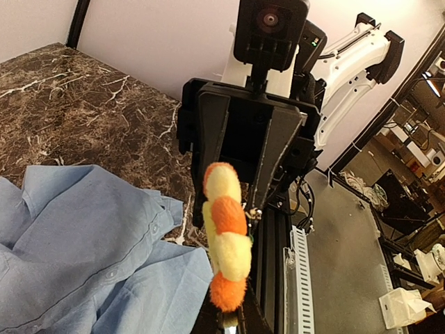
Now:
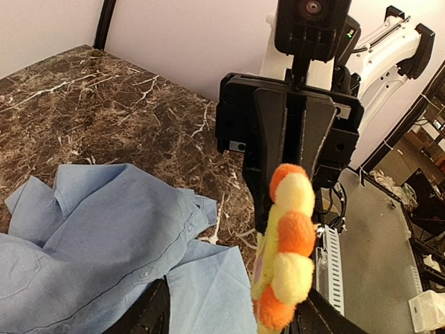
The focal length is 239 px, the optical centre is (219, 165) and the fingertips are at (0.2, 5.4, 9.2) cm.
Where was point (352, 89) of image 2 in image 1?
[316, 95]
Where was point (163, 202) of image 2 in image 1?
[128, 203]
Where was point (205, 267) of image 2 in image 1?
[171, 268]
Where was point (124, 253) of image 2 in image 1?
[89, 254]
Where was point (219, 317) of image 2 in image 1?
[187, 317]
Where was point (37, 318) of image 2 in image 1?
[7, 319]
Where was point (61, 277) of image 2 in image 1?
[29, 278]
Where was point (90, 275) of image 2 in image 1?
[56, 275]
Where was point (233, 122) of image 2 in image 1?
[195, 125]
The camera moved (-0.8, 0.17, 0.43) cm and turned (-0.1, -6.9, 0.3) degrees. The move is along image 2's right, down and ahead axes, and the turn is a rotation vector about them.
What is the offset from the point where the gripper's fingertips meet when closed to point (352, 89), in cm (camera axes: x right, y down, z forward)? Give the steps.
Match in image 1: (316, 95)
Lens distortion: too large to triangulate
Depth by eye ≈ 24.1 cm
Right of the camera ≈ 15.6 cm
Down from the camera ≈ -9.0 cm
From the fingertips = (right, down, depth) − fingertips = (15.6, -9.0, 24.1) − (0.2, 5.4, 9.2) = (15.4, -14.4, 14.9) cm
Between the fingers? no
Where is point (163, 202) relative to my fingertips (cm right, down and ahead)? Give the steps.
Match in image 1: (128, 203)
Lens distortion: small
Corrected for the turn = (128, 203) rotated by (0.1, 6.9, -0.3) degrees = (160, 202)
Parallax in x = 160 − 163 = -3 px, too small to triangulate
Depth by eye ≈ 23.7 cm
Right of the camera = (x − centre x) × depth / focal length = (163 − 219) × 23.7 / 239 = -5.6 cm
Down from the camera = (y − centre y) × depth / focal length = (202 − 165) × 23.7 / 239 = 3.7 cm
From the fingertips = (right, down, depth) − fingertips = (-5.6, 3.7, 23.7) − (0.2, 5.4, 9.2) = (-5.8, -1.7, 14.5) cm
Between the fingers? no
